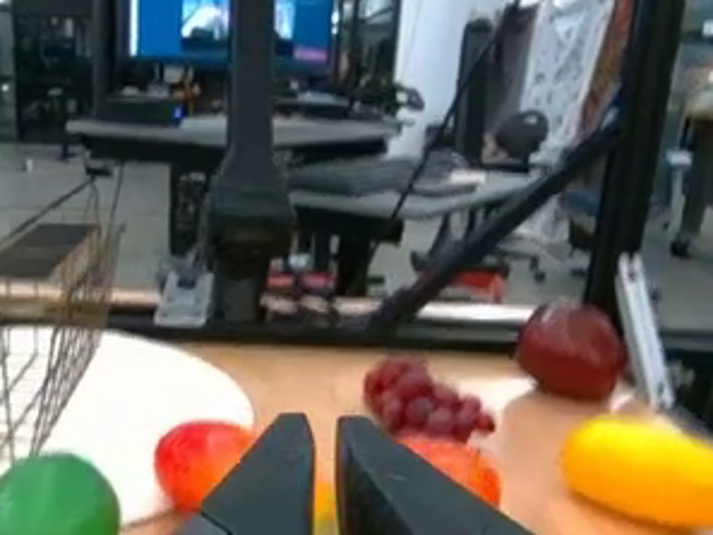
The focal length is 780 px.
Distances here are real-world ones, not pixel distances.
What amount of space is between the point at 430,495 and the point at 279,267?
797mm

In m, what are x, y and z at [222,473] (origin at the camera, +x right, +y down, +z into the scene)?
(-0.075, 0.115, 0.421)

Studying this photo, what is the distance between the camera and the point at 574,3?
611.2 centimetres

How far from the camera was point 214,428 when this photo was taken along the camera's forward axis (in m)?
0.452

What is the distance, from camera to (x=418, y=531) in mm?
72

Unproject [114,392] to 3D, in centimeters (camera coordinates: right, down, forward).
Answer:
(-19.7, 10.1, 60.4)

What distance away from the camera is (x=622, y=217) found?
784 millimetres

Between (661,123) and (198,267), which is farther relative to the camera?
(198,267)

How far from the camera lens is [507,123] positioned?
16.875ft

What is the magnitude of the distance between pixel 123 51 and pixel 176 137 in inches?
6.98

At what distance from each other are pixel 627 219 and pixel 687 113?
5.368 metres

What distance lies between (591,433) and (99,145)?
120.2 cm

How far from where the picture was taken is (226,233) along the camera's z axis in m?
0.731

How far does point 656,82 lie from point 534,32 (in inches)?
234.03

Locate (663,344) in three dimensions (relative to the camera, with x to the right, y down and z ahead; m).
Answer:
(0.304, 0.079, 0.827)

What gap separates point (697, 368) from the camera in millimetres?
831

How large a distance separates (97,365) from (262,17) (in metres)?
0.349

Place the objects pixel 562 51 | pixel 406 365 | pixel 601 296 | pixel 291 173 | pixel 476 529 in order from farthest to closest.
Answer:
pixel 562 51 > pixel 291 173 > pixel 601 296 > pixel 406 365 > pixel 476 529

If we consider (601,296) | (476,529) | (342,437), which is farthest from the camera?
(601,296)

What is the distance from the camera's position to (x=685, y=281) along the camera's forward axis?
485.9cm

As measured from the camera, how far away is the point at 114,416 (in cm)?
56.1

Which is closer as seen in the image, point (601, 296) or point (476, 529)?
point (476, 529)
